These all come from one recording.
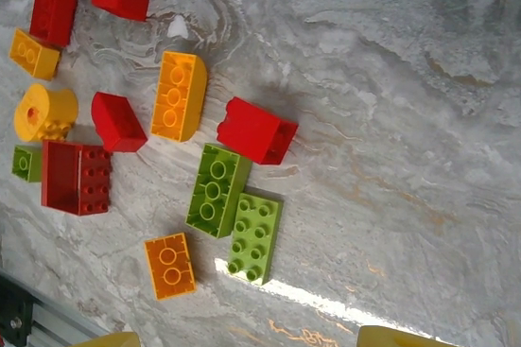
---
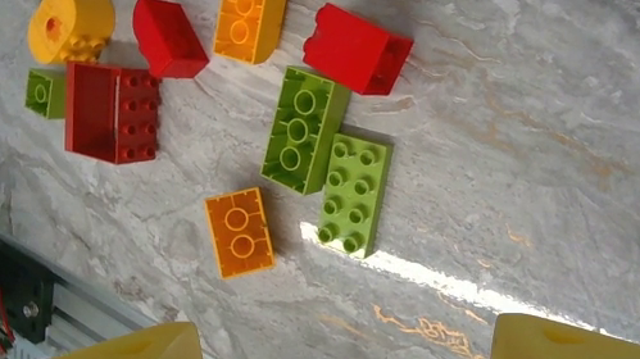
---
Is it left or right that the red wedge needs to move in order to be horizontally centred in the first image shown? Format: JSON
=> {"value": "right"}
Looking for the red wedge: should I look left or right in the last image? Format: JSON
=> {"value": "left"}
